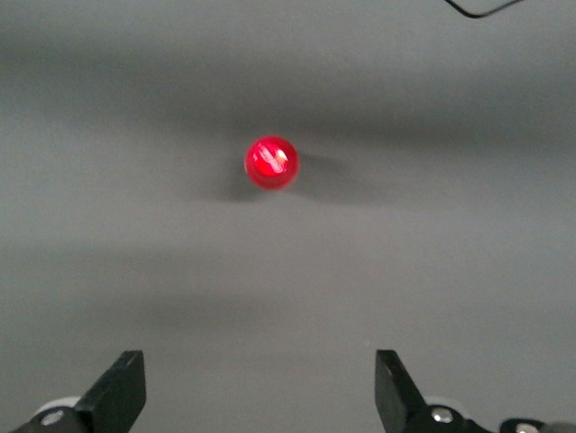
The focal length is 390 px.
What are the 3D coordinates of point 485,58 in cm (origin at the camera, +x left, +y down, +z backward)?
(-24.2, -19.3, -48.4)

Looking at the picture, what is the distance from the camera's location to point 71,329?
48.8 cm

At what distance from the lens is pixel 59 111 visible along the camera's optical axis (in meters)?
0.465

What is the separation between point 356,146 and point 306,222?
112 mm

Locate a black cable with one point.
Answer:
(475, 16)

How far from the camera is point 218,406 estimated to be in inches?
19.89

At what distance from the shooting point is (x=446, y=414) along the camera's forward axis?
0.304 ft

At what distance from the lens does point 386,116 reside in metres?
0.484

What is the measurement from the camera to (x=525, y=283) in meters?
0.510

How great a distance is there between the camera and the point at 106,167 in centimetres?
47.4

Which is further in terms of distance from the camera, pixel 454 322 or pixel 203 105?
pixel 454 322

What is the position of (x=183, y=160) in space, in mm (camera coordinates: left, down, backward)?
(128, -68, -477)

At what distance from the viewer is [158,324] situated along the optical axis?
1.616 ft

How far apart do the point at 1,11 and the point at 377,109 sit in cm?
45.9

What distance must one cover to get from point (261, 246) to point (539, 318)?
1.241ft

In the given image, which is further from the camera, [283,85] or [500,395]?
[500,395]

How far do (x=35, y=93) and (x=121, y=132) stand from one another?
0.369 feet
